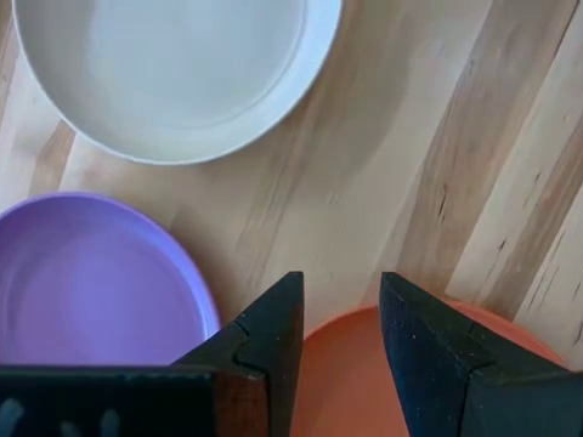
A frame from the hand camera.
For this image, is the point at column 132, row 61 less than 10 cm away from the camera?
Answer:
no
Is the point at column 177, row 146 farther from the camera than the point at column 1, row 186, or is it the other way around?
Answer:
The point at column 1, row 186 is farther.
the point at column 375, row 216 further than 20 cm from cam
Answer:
yes
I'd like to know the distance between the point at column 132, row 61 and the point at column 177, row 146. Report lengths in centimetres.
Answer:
Just about 7.1 cm.
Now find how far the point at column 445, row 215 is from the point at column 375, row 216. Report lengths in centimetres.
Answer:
Somewhere around 4.1 cm.
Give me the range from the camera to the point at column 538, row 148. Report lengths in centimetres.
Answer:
21.9 cm.
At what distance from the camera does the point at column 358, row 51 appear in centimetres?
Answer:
Depth: 23.5 cm.
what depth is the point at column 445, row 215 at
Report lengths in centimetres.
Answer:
About 23.3 cm.
